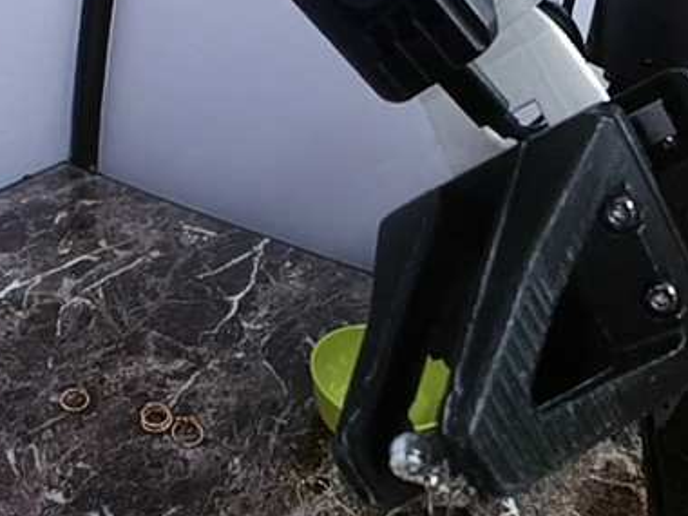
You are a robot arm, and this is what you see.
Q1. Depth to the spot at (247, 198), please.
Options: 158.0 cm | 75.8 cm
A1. 75.8 cm

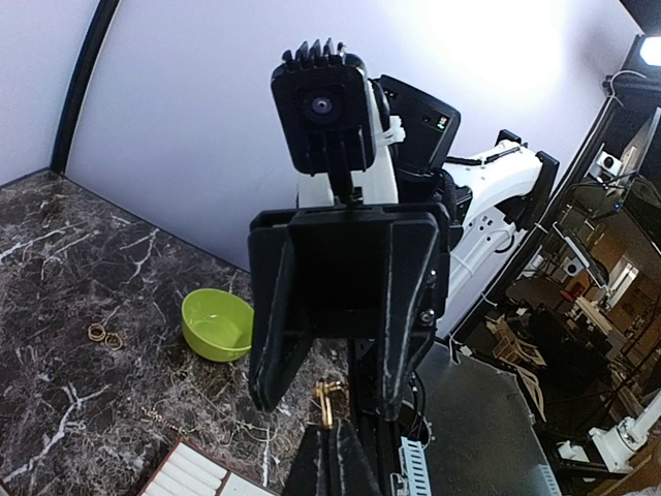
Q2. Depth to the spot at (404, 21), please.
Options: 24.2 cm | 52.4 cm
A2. 52.4 cm

